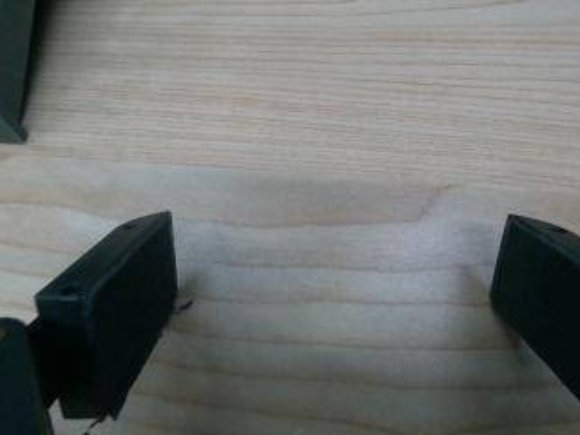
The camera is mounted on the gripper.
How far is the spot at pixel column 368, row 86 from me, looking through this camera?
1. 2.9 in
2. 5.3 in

2. 5.3 in

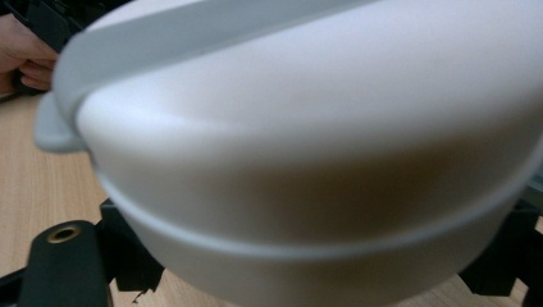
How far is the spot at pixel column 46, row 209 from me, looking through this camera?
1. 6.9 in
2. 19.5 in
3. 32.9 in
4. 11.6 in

1. 6.9 in

